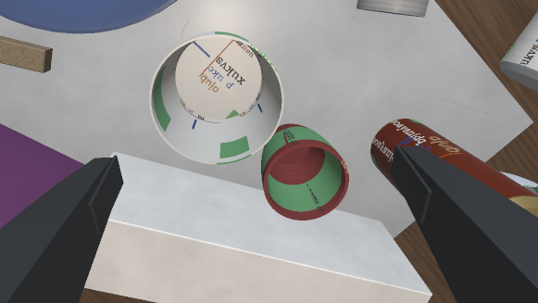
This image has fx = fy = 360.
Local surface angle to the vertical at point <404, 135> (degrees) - 0°
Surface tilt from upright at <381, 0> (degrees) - 49°
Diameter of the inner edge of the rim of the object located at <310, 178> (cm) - 5 centimeters
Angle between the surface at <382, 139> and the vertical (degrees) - 0°
